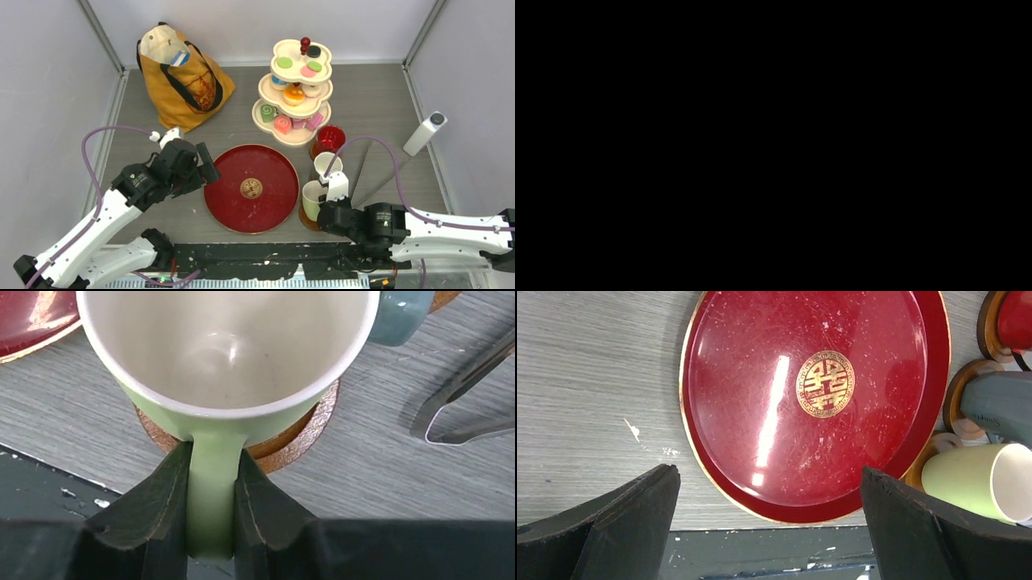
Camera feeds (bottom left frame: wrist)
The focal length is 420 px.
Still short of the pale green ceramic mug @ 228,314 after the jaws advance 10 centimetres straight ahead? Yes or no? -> no
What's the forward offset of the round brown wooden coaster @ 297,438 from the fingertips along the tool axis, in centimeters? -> approximately 4 centimetres
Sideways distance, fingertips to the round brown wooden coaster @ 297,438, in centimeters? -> 4 centimetres to the right
